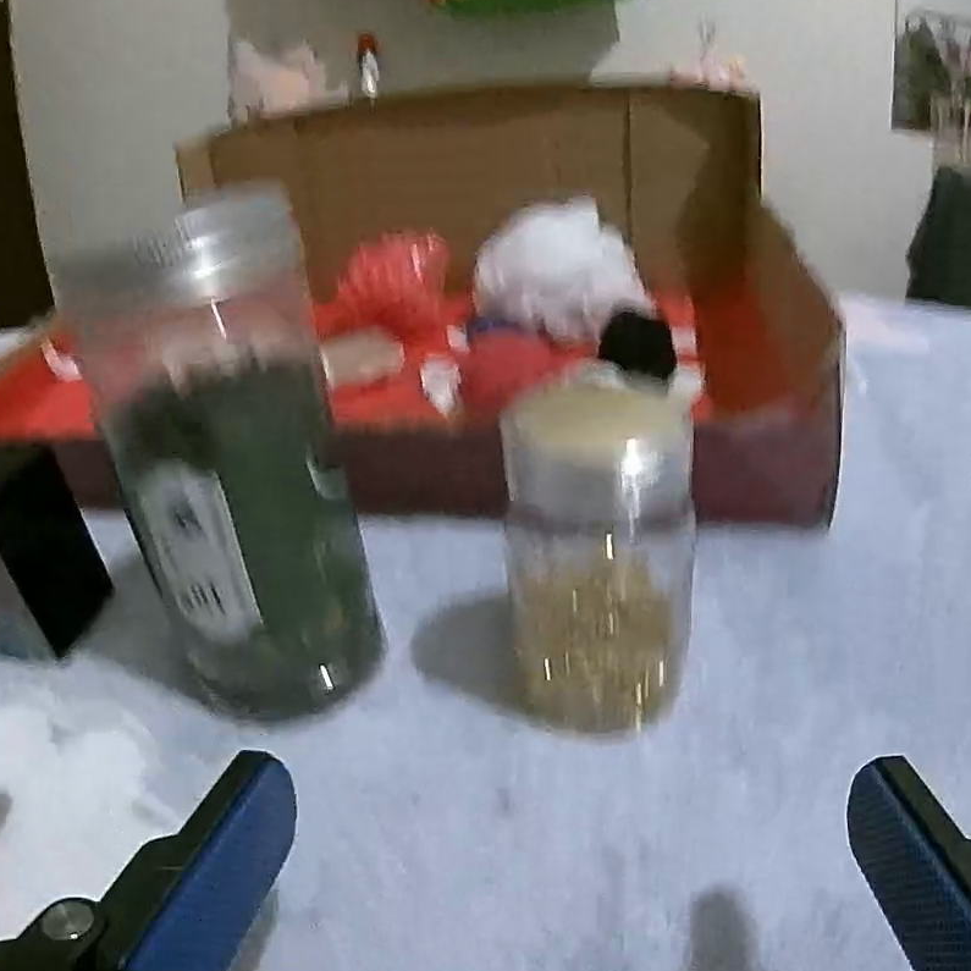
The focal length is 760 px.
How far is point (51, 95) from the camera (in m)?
1.087
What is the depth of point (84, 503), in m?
0.272
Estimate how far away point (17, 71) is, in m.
1.039
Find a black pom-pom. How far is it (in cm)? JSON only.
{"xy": [636, 342], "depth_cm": 32.4}
